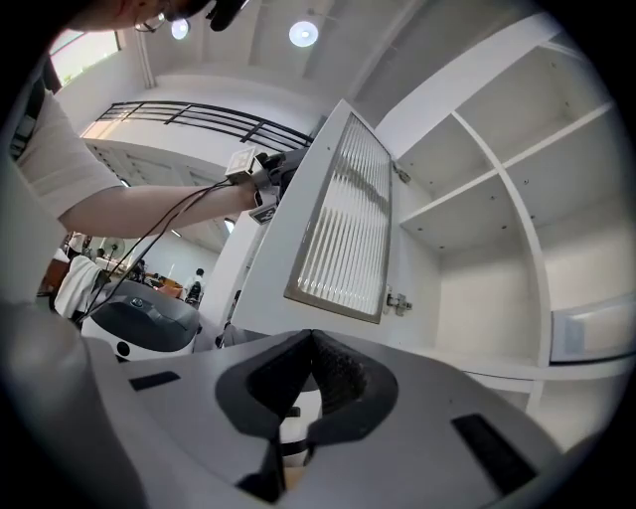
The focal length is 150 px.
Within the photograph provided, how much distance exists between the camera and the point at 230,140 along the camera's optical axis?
4.695 feet

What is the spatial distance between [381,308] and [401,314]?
0.243ft

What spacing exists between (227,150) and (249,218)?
980 mm

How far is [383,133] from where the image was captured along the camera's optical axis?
1.365m

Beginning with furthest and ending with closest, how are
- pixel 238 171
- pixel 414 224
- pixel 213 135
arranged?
1. pixel 213 135
2. pixel 414 224
3. pixel 238 171

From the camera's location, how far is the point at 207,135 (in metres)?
1.343

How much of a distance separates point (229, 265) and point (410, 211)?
4.191 feet

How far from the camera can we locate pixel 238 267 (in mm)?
1166

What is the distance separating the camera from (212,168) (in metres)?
1.397

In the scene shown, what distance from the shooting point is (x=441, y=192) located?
1.622 feet

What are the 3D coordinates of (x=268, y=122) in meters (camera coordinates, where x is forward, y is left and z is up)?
(1.920, 0.772, 2.173)

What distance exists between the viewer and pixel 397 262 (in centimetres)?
34.1

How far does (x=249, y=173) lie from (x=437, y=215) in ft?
1.401

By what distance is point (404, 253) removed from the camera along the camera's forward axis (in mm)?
360

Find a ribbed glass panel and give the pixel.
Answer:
(343, 224)

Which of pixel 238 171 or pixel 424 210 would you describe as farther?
pixel 424 210

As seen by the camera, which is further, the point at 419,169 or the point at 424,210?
the point at 419,169

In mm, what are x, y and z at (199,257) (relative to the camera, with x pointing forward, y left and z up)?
(4137, 3767, -70)
